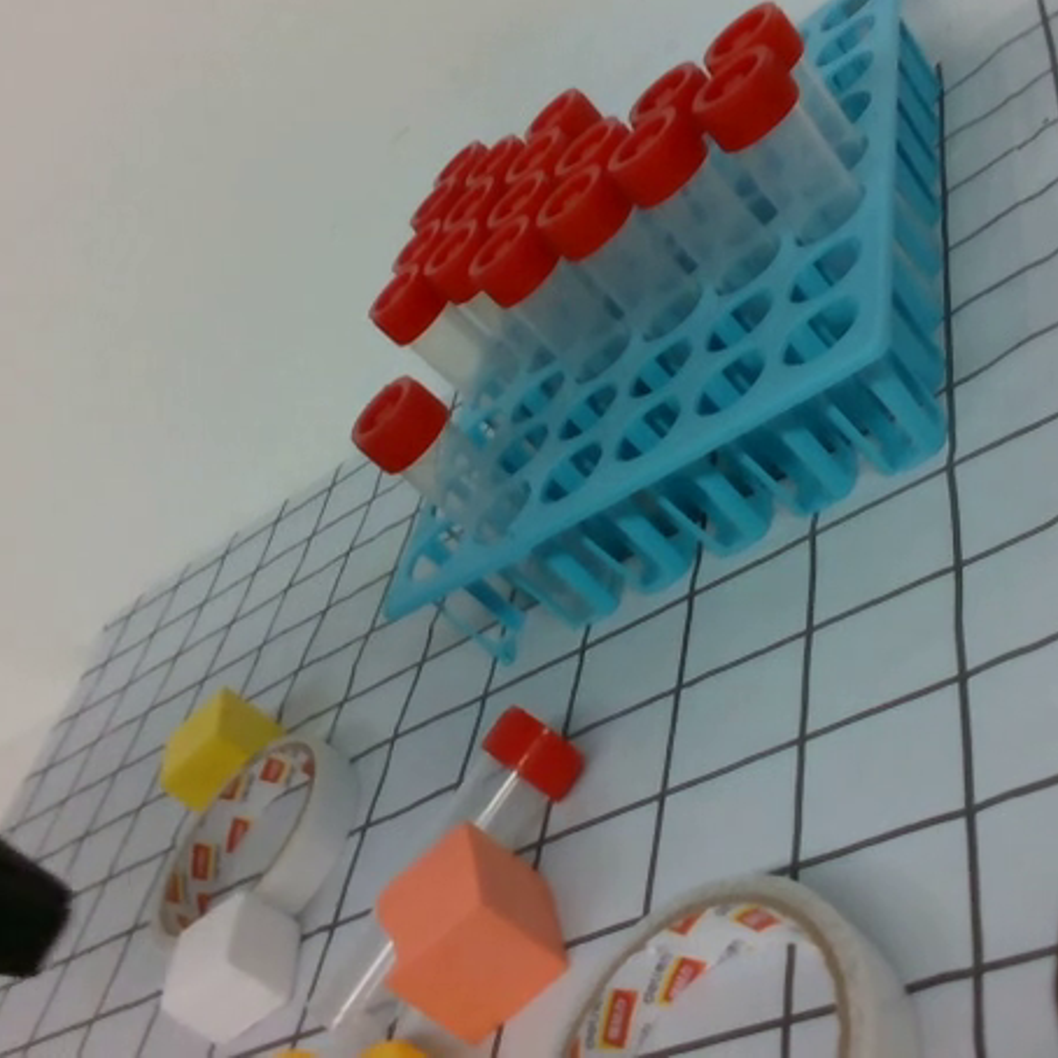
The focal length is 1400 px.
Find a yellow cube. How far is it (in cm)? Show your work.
Position in the image: (220, 744)
Edges: (165, 791), (255, 707)
Apparent size = √((255 − 165)² + (791 − 707)²) = 123 px
Real size ≈ 4.7 cm
Depth = focal length × real size / apparent size = 1400 × 4.7 / 123 = 53.5 cm
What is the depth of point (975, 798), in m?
0.329
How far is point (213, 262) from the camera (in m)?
0.717
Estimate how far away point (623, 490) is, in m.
0.431
